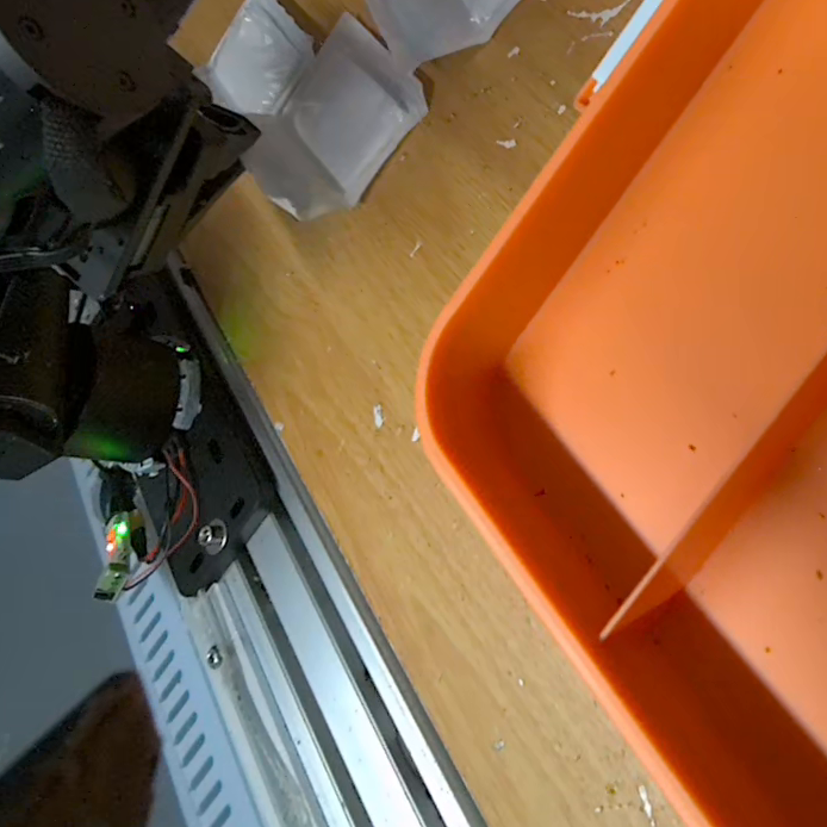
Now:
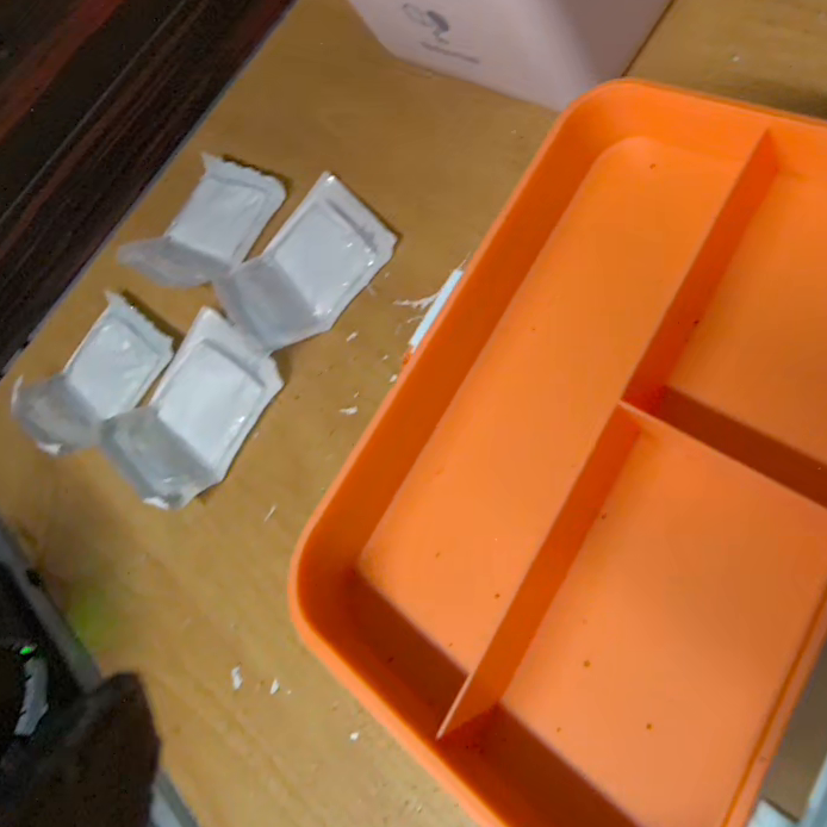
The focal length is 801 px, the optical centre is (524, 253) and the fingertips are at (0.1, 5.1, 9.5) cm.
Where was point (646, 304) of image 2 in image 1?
out of view
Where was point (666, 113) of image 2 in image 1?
out of view
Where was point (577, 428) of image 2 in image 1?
out of view
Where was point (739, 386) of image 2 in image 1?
out of view
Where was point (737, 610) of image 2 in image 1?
out of view
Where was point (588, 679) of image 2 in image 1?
[819, 595]
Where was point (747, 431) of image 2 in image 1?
out of view
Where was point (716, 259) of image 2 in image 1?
out of view
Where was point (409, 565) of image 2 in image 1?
[572, 378]
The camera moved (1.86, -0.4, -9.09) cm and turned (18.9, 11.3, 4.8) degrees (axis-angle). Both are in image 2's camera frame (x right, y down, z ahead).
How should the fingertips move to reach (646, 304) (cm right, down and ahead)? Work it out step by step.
Match in image 1: out of view, so can't triangulate
Depth by eye ≈ 28.8 cm
Right of the camera = (x - centre x) * depth / focal length = (646 - 524) * 28.8 / 801 = 4.4 cm
Down from the camera = (y - centre y) * depth / focal length = (304 - 253) * 28.8 / 801 = 1.8 cm
Offset = (right, down, depth) - fingertips = (4.4, 1.8, 28.8) - (0.1, 5.1, 9.5) = (4.3, -3.3, 19.3) cm
If I closed now, would that point be between the fingertips? no
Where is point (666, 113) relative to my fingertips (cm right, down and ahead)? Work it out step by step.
Match in image 1: out of view, so can't triangulate
Depth by eye ≈ 30.6 cm
Right of the camera ≈ 5.4 cm
Down from the camera ≈ -5.0 cm
Offset = (right, down, depth) - fingertips = (5.4, -5.0, 30.6) - (0.1, 5.1, 9.5) = (5.3, -10.1, 21.1) cm
If I closed now, would that point be between the fingertips? no
